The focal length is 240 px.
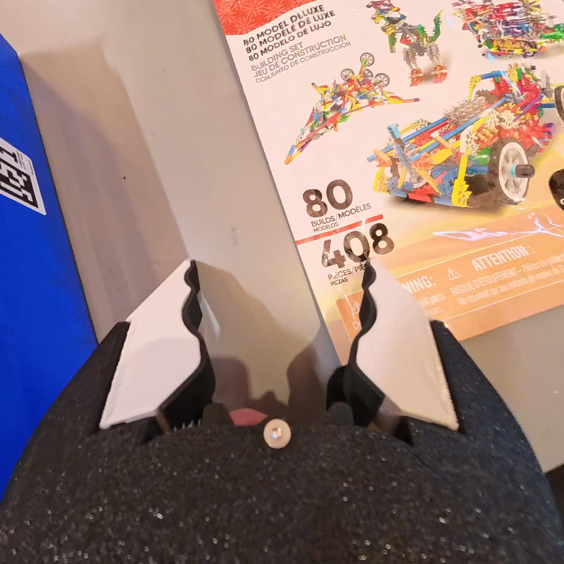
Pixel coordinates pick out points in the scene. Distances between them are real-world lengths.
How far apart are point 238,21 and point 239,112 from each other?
0.073 m

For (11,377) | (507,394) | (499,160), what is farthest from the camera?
(499,160)

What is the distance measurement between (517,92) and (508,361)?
0.180 meters

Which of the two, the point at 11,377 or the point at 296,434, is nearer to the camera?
the point at 296,434

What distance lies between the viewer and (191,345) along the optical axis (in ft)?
0.250

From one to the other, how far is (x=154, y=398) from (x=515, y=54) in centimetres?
29.3

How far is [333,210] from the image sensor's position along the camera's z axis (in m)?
0.153

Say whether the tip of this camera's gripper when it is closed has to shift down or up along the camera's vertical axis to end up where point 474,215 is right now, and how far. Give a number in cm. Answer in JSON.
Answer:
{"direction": "up", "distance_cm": 2.7}

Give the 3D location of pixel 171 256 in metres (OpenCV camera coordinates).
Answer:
(-0.071, -0.016, 0.151)

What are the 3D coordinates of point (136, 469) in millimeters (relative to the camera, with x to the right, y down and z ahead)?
(-28, 36, 46)

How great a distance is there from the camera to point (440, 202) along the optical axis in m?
0.152

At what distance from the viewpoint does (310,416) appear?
0.133m

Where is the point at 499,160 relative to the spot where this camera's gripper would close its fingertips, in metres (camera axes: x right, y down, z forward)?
(0.143, -0.065, 0.004)

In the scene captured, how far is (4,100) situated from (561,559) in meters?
0.277

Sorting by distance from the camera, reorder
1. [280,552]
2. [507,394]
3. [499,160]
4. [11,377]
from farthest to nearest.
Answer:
[499,160], [507,394], [11,377], [280,552]

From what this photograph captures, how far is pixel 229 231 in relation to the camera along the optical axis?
155mm

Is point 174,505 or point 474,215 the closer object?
point 174,505

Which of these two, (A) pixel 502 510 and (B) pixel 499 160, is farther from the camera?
(B) pixel 499 160

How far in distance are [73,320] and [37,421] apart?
0.052 meters

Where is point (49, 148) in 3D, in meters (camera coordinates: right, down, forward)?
(-0.158, -0.091, 0.161)

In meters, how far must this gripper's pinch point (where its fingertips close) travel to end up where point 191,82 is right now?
0.143

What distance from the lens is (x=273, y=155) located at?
0.162 m

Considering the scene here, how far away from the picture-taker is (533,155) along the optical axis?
0.513 feet

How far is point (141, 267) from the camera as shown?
0.485 feet

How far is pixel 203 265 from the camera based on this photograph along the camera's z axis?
0.496 ft

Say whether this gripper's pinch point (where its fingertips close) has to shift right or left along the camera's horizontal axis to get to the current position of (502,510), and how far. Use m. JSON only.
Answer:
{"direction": "right", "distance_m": 0.041}

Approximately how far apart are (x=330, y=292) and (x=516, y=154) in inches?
6.10
